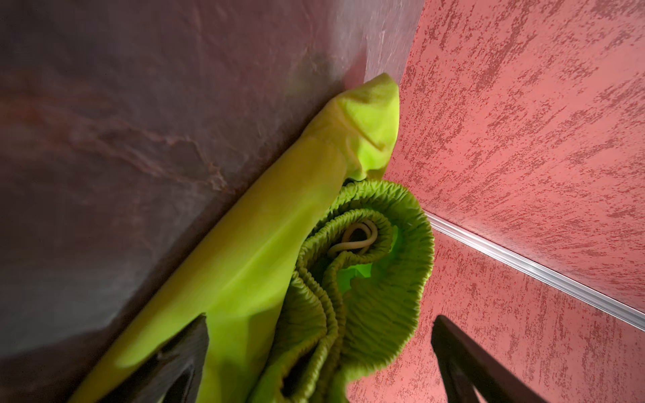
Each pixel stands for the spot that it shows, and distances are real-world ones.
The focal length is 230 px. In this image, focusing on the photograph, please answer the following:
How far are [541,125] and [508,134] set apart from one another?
0.045 metres

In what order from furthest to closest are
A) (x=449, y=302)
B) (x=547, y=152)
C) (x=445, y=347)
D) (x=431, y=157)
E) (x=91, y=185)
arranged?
(x=449, y=302) → (x=431, y=157) → (x=547, y=152) → (x=445, y=347) → (x=91, y=185)

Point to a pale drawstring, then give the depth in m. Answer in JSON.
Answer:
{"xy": [356, 238], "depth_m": 0.147}

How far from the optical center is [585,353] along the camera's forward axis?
0.661 metres

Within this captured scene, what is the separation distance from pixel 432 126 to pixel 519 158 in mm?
168

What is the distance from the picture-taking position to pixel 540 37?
0.936ft

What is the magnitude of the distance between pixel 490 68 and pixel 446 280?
618 mm

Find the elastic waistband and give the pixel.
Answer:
[384, 296]

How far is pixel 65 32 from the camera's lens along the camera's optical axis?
33mm

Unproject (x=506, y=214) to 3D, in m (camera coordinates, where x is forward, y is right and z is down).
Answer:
(0.595, 0.489, 0.036)

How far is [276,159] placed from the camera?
0.350 feet

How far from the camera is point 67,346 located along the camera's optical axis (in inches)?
2.06

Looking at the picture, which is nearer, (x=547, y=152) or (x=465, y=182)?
(x=547, y=152)

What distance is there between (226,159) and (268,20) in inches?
1.62

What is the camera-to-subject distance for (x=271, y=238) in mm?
85

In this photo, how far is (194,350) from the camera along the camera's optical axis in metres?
0.073

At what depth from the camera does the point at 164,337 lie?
0.217ft

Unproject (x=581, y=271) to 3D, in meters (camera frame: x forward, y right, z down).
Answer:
(0.631, 0.730, 0.185)

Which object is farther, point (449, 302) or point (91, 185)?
point (449, 302)
